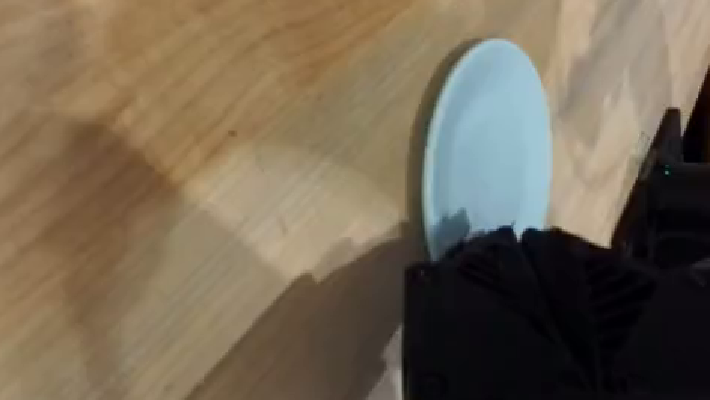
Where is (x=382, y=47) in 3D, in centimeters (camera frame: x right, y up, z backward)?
(0.9, 5.0, -18.1)

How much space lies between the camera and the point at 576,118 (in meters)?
0.324

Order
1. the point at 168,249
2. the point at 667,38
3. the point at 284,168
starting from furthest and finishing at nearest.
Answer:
1. the point at 667,38
2. the point at 284,168
3. the point at 168,249

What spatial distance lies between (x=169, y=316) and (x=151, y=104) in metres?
0.049

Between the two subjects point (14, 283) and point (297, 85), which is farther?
point (297, 85)

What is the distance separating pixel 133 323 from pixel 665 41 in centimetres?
50.8

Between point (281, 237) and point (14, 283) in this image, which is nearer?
point (14, 283)

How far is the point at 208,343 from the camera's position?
0.461 ft

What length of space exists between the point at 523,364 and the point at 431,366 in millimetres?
22

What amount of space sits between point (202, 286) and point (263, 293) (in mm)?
19

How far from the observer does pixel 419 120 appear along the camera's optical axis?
201mm

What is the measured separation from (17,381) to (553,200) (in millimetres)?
270

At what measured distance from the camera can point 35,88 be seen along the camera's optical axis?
107 mm

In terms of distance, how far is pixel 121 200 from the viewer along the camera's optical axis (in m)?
0.121

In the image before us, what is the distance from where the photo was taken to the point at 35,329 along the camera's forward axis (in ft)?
0.362

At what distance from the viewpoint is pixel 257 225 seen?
0.149 meters

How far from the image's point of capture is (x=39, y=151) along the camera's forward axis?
0.108 metres

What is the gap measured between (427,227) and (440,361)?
73mm

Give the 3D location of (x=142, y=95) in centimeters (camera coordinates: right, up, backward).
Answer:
(-4.6, 2.2, -12.2)

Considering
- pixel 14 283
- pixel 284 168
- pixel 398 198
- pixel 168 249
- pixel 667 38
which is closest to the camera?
pixel 14 283

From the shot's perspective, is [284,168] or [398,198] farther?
[398,198]

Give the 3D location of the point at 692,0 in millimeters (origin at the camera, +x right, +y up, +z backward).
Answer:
(351, 207, -549)

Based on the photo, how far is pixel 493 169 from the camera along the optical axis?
239 mm
